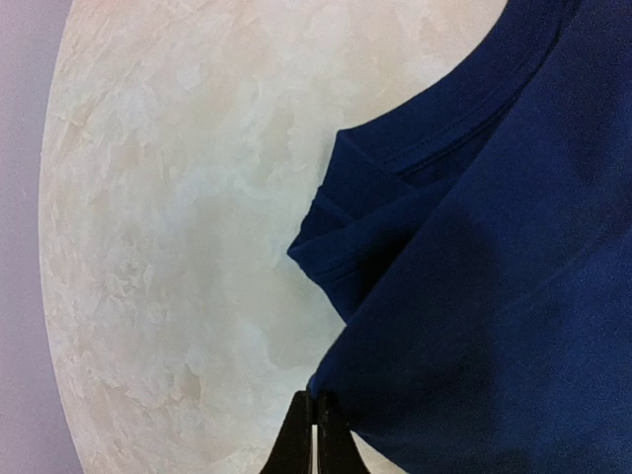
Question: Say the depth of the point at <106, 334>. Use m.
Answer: 0.185

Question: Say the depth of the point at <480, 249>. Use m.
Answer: 0.104

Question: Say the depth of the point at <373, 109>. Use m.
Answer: 0.129

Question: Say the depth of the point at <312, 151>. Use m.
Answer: 0.138

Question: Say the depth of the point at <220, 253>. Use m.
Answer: 0.152

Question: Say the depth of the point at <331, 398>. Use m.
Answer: 0.085

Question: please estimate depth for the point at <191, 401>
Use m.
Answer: 0.159

